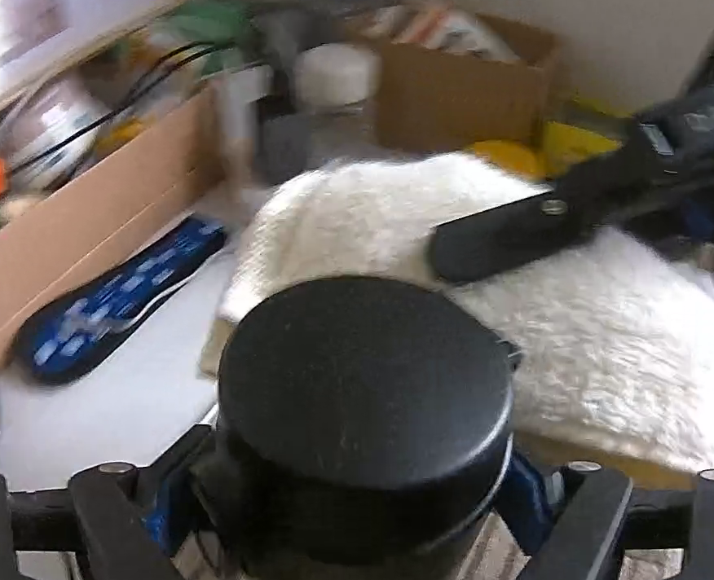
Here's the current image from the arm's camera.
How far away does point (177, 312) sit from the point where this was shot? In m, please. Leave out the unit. 0.421
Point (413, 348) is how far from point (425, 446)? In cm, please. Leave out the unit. 2.2
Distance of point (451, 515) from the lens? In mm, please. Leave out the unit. 90
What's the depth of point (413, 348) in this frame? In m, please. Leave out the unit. 0.106
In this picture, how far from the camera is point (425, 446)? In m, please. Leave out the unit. 0.088
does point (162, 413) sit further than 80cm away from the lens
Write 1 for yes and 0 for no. 0
